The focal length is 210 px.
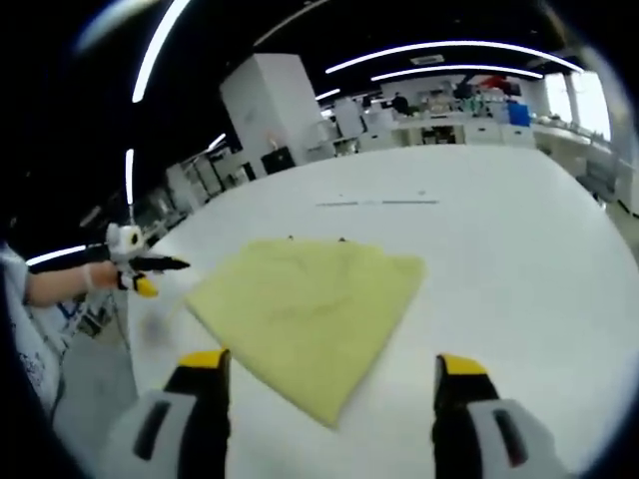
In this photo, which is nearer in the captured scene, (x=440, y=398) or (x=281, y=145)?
(x=440, y=398)

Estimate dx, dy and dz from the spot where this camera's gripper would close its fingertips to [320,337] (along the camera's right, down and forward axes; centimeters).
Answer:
(-1.9, 2.2, 6.0)

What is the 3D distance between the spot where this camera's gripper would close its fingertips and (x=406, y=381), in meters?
0.063

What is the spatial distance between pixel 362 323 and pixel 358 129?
2.392 metres

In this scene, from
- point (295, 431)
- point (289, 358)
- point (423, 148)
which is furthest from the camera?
point (423, 148)

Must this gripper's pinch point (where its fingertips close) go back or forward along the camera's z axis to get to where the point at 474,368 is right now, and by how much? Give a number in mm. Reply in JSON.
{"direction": "back", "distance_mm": 58}

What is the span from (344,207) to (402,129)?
2.064 meters

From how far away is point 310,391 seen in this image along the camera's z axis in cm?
14.9

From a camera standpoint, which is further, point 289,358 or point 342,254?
point 342,254

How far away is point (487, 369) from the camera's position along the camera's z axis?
113mm

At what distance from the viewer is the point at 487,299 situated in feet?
0.531

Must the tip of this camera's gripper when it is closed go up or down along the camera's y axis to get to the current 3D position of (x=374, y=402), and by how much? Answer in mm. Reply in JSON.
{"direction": "down", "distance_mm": 55}

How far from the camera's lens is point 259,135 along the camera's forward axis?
8.170 ft

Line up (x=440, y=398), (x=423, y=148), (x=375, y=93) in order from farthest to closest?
(x=375, y=93) → (x=423, y=148) → (x=440, y=398)

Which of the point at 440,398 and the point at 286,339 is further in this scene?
the point at 286,339

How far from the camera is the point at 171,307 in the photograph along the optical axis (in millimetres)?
352

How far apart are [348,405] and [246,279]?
0.246 meters

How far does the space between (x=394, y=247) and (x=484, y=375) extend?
23.1 centimetres

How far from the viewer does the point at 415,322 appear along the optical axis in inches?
6.93

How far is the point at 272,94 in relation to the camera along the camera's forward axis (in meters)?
2.035

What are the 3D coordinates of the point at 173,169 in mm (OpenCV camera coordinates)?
(-4035, -2235, 3968)

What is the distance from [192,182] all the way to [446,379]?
235.02 inches

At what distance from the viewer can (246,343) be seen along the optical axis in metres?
0.211

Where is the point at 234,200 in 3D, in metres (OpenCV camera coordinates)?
(-0.524, -0.305, 1.042)

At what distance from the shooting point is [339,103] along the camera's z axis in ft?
6.369

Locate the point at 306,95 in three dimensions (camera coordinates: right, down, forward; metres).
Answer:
(-0.341, -2.333, 2.387)

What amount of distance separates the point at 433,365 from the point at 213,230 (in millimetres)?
789
